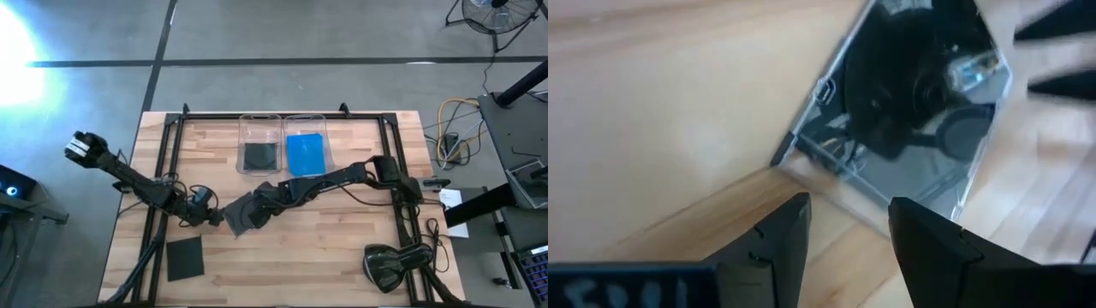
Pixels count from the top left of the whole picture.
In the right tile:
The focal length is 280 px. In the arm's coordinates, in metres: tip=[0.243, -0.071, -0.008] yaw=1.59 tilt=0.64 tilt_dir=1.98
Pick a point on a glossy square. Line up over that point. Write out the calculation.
Glossy square: at (907, 111)
Going straight down, the gripper lands at: (839, 200)
Gap right in the image ≈ 0.040 m
Gap up in the image ≈ 0.037 m
Image right, in the arm's axes = (cos(yaw), sin(yaw)) = (cos(1.59), sin(1.59)) = (-0.019, 1.000)
Image up, in the arm's axes = (-sin(yaw), cos(yaw)) = (-1.000, -0.019)
Move = gap right * image right + gap up * image up = 0.040 * (-0.019, 1.000) + 0.037 * (-1.000, -0.019) = (-0.038, 0.039) m
New position = tip + move = (0.243, -0.071) + (-0.038, 0.039) = (0.205, -0.032) m
Distance to move = sqrt((-0.038)^2 + 0.039^2) = 0.054 m
Already lined up (within 0.02 m)? 0.054 >= 0.02, so no
